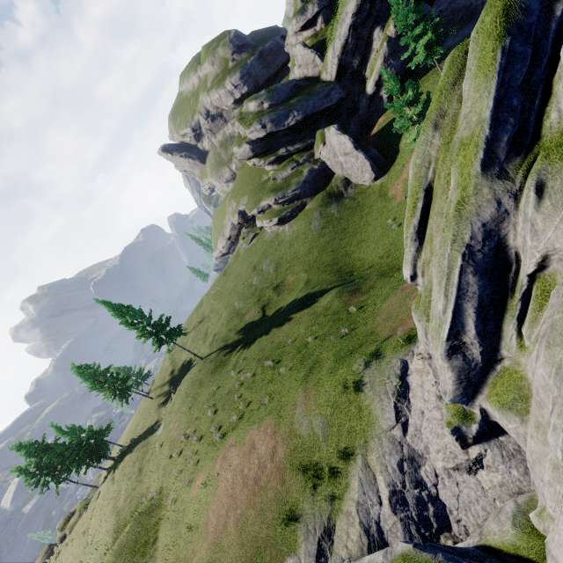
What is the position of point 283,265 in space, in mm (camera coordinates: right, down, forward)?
(326, -2414, 41750)

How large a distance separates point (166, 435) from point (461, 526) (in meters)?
31.1

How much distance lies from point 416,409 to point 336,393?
4455 mm

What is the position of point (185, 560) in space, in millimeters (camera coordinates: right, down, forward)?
(-6159, 17859, 18000)

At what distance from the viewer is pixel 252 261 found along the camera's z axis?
160ft

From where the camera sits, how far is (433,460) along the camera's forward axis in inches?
438

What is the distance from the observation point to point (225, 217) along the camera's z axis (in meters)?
61.8

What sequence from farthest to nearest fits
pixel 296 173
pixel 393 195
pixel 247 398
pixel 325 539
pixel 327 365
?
pixel 296 173 → pixel 393 195 → pixel 247 398 → pixel 327 365 → pixel 325 539

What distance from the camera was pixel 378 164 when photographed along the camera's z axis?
36.8m

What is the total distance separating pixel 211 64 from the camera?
204 feet

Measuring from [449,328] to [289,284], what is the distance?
30592 mm

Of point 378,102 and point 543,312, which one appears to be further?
point 378,102

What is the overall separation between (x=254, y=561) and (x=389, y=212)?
104 ft

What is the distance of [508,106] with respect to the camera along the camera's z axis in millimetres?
6363

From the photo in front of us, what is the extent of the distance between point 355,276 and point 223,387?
728 inches

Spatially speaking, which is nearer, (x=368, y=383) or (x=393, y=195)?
(x=368, y=383)

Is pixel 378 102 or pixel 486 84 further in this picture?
pixel 378 102

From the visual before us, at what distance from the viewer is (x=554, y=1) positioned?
597cm

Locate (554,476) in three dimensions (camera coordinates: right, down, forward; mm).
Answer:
(6394, 4561, 6590)

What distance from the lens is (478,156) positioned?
6645 millimetres

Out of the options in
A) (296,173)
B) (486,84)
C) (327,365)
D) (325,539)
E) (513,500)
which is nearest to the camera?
(486,84)

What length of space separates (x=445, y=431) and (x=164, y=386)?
4809cm

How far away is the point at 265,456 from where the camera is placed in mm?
17000
